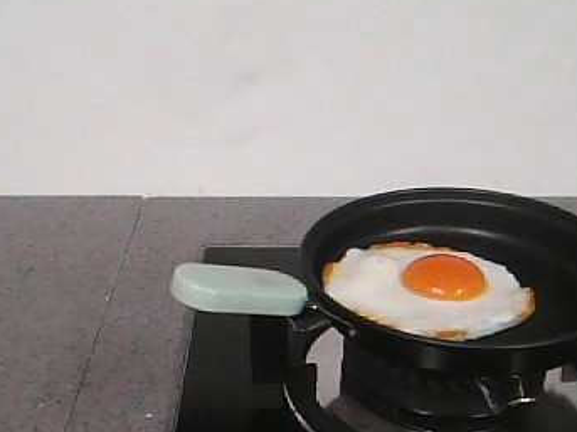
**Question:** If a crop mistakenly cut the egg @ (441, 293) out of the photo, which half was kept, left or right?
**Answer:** left

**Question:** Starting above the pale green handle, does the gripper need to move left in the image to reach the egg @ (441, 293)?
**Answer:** no

